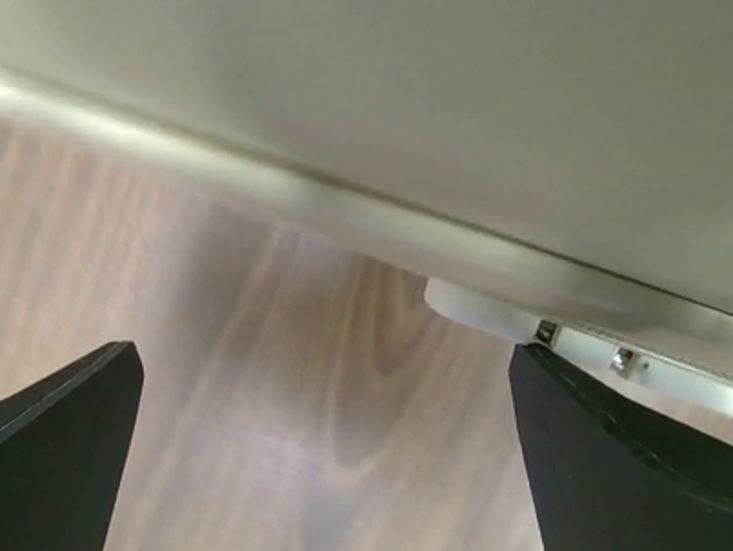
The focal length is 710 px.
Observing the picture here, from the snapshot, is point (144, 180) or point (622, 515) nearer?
point (622, 515)

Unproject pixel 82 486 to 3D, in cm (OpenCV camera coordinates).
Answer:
(-4.8, 3.6, 11.9)

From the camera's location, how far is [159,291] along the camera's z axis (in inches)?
9.12

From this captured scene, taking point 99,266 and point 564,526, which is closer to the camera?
point 564,526

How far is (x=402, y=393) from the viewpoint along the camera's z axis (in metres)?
0.232

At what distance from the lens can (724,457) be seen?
87 mm

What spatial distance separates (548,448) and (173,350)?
143 millimetres

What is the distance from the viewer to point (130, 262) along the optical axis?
23.1 cm

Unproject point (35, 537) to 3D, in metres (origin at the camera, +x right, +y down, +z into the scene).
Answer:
(-0.048, 0.038, 0.102)

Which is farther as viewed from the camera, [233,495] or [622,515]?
[233,495]

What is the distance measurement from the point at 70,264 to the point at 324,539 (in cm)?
12.4

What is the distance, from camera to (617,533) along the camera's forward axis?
0.308 feet

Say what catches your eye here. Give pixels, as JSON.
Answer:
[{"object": "shell", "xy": [493, 28]}]

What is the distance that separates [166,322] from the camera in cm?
23.2

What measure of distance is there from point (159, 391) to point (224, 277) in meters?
0.044

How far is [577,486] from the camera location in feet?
0.363

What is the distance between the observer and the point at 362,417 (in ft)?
0.763

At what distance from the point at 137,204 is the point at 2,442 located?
14.7 centimetres
